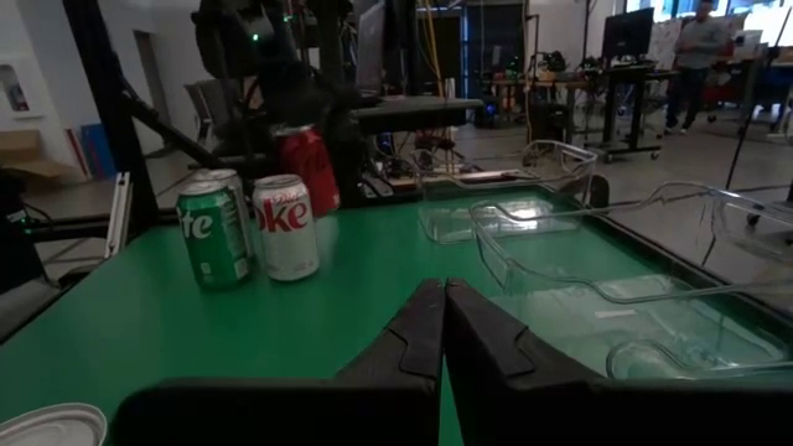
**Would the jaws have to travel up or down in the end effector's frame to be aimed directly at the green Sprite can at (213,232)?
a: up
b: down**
b

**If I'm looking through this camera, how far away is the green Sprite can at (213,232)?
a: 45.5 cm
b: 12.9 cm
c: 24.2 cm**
a

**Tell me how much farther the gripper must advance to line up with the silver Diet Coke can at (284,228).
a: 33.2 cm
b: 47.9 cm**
a

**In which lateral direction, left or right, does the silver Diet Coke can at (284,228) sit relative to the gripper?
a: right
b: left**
b

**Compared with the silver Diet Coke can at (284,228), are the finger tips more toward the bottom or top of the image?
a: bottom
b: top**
a

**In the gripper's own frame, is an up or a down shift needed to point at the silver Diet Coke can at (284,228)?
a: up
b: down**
b

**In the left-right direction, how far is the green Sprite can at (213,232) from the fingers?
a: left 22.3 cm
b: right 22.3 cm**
a

